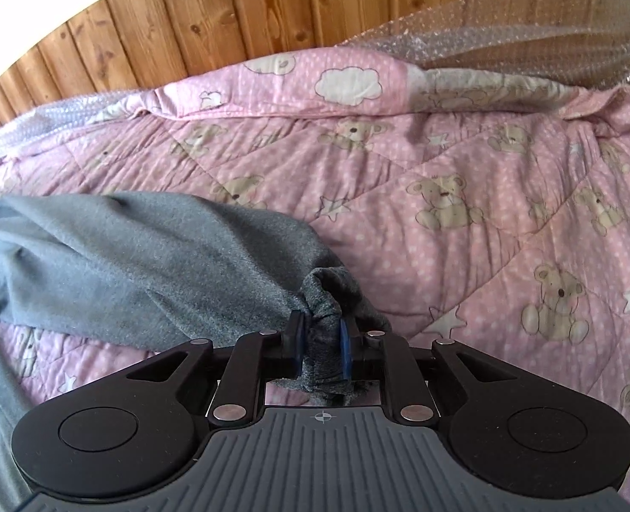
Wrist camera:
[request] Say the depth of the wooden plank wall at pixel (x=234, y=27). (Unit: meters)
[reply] I'd estimate 0.278 m.
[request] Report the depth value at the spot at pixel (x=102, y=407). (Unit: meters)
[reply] The depth is 0.052 m.
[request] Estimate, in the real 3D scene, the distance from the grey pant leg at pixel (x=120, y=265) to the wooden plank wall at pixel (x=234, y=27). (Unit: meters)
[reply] My estimate is 0.283 m.
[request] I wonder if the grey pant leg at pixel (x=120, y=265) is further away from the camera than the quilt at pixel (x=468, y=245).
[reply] Nope
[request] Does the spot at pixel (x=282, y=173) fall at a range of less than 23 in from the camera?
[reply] Yep
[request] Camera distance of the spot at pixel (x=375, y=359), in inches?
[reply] Estimated at 3.4 in.
